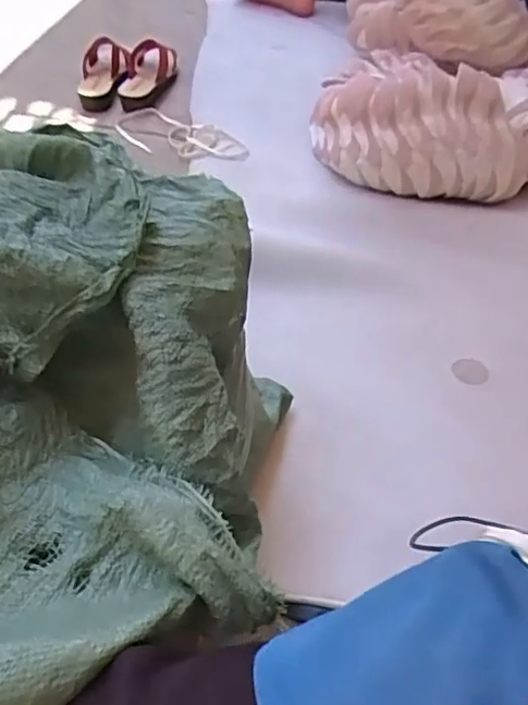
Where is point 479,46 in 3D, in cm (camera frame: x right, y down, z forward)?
(40.0, -56.6, 123.1)

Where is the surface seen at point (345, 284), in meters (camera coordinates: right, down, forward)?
(0.130, -0.107, 1.026)

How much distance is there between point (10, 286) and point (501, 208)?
94.3cm

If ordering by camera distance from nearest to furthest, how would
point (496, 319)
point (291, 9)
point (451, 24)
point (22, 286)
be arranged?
point (22, 286)
point (496, 319)
point (451, 24)
point (291, 9)

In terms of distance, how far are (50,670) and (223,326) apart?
0.30 meters

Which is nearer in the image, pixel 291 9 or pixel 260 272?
pixel 260 272

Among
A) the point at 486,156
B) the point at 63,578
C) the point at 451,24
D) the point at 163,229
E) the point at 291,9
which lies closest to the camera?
the point at 63,578

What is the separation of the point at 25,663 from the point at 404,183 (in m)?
1.02

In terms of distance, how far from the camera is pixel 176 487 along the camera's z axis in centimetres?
43.2

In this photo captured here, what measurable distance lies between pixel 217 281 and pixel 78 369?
138 mm

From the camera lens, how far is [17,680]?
301mm

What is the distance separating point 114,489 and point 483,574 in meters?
0.24

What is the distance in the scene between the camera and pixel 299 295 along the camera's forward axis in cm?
98.9

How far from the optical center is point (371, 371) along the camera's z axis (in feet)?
2.94

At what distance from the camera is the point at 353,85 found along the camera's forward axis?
3.863 feet

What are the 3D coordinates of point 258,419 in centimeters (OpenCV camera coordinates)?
(-0.6, 8.0, 74.9)

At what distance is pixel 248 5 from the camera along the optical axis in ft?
5.91

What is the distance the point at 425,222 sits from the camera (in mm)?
1144

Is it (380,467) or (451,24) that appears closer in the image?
(380,467)

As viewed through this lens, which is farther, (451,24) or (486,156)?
(451,24)

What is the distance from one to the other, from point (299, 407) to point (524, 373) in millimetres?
312

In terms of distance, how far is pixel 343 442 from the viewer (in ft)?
2.84

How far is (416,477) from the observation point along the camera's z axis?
2.773 feet
